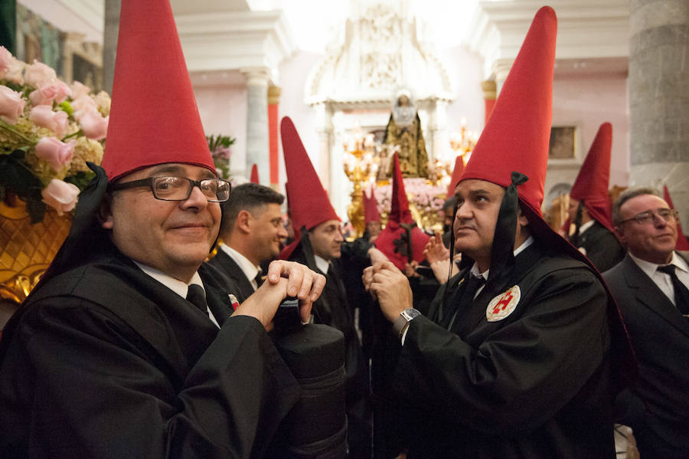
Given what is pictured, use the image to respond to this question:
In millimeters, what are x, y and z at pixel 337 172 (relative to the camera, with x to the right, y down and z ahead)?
(-226, -1783, 13805)

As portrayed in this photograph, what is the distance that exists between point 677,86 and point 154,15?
5167mm

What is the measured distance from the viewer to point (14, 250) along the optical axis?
1560 millimetres

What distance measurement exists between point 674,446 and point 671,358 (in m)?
0.40

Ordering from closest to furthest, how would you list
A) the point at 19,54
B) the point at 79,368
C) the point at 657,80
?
1. the point at 79,368
2. the point at 657,80
3. the point at 19,54

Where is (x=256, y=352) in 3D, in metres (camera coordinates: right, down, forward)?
(-0.20, 0.27, 1.00)

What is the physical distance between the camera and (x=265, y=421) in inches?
39.7

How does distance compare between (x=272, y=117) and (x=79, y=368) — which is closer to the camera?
(x=79, y=368)

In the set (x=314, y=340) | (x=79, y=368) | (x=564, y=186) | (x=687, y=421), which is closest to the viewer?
(x=79, y=368)

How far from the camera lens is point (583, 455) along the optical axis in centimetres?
137

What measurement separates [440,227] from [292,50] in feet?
32.7

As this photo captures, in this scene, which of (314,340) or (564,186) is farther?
(564,186)

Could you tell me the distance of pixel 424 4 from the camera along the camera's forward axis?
1443 centimetres

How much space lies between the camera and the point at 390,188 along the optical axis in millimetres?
6828

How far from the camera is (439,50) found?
45.2ft

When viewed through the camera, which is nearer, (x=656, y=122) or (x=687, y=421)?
(x=687, y=421)

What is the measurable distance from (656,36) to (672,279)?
11.4ft

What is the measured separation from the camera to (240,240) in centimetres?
273

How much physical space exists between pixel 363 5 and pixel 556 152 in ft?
24.6

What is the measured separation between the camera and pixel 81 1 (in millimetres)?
8609

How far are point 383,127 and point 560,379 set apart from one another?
13.0 m

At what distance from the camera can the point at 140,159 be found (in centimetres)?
113

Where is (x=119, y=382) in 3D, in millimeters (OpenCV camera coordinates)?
(-435, 296, 860)
